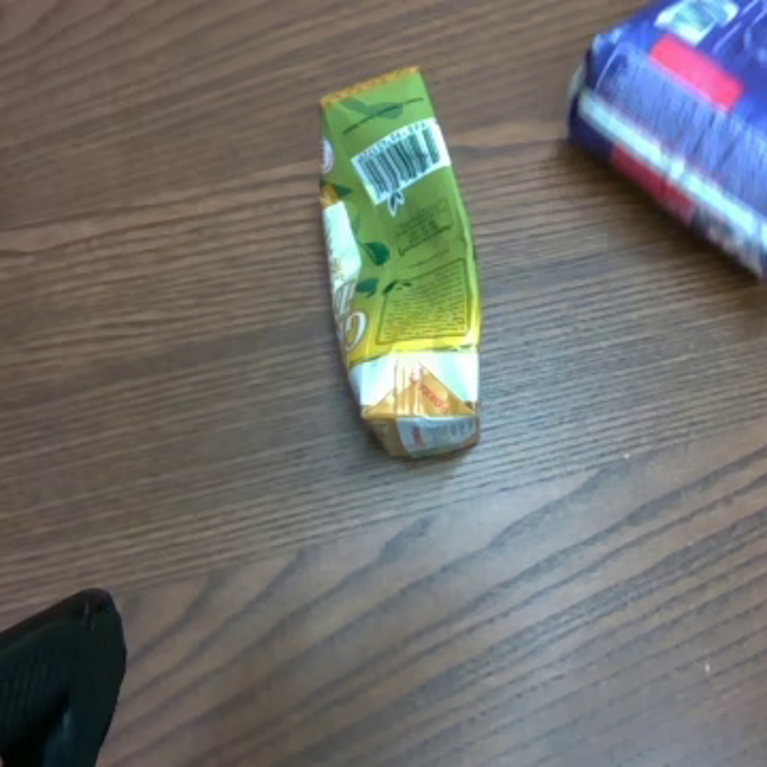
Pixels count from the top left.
A slot cut to match the width of the barcode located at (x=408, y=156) is used for the green packet located at (x=397, y=226). Is the slot too wide or too narrow for it?
Options: too wide | too narrow
Answer: too narrow
With a close-up lens at one fixed working distance, which of the green packet located at (x=397, y=226) or the barcode would take more scanning to image completely?
Options: the green packet | the barcode
Answer: the green packet
